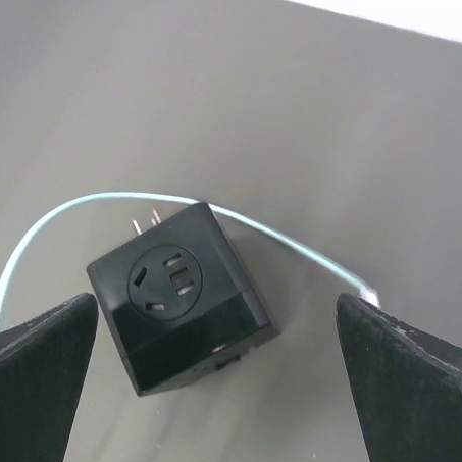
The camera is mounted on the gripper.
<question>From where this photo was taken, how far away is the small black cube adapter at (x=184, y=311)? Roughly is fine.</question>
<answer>About 0.15 m.</answer>
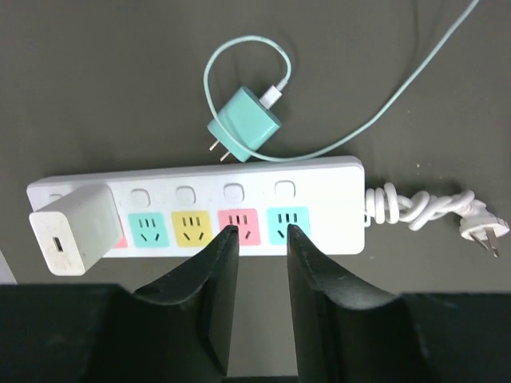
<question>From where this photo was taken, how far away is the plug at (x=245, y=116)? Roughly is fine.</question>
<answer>About 0.24 m.</answer>
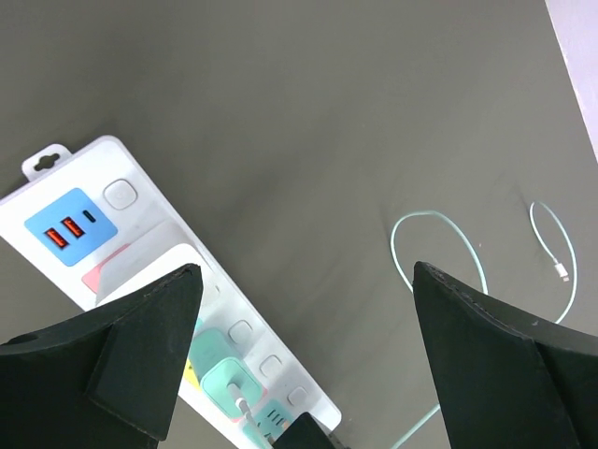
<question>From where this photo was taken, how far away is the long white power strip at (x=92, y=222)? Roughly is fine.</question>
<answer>About 0.21 m.</answer>
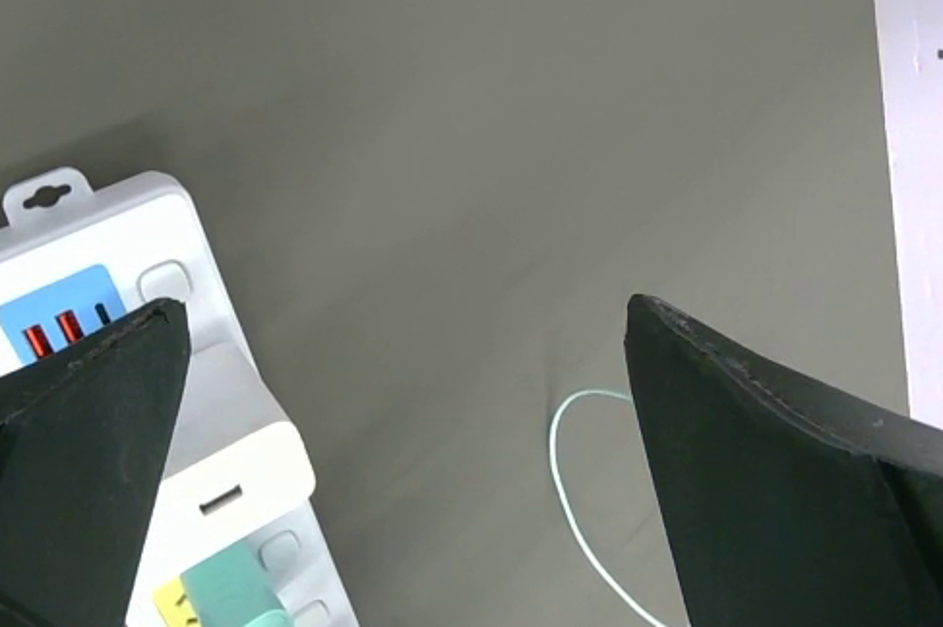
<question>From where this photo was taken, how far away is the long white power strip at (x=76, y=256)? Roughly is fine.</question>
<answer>About 0.23 m.</answer>
